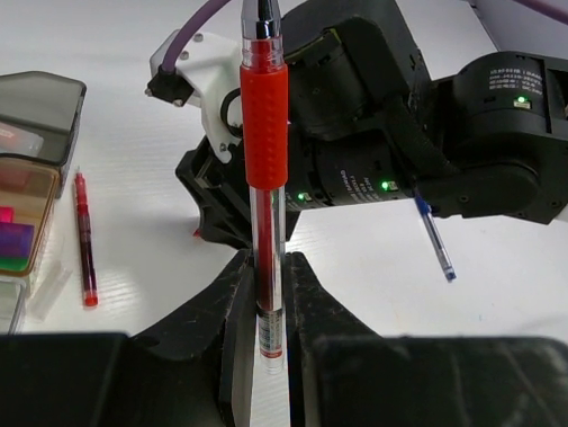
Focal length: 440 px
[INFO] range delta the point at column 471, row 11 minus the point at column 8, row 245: 53.7 cm
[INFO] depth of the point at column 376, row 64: 19.8 cm
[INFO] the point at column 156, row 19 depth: 49.1 cm
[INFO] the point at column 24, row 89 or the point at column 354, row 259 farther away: The point at column 354, row 259
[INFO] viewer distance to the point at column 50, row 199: 31.1 cm
